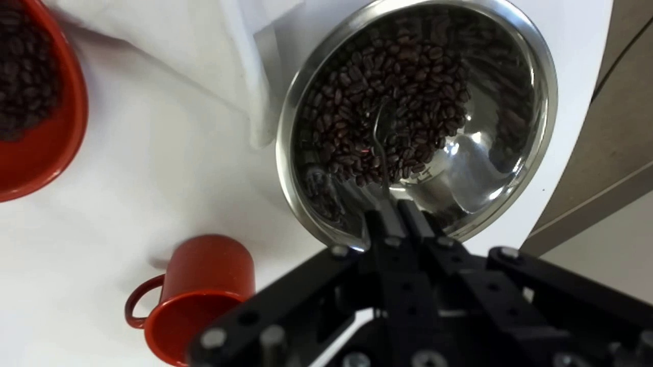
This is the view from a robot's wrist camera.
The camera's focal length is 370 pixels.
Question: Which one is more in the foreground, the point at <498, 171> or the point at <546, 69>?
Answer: the point at <546, 69>

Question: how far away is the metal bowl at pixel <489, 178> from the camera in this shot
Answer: 29.3cm

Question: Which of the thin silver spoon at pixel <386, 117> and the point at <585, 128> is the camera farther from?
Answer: the point at <585, 128>

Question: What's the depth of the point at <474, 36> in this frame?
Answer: 25.3cm

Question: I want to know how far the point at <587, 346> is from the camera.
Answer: 10.2cm

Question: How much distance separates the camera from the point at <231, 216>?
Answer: 34.5cm

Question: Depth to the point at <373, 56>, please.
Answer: 27.3cm

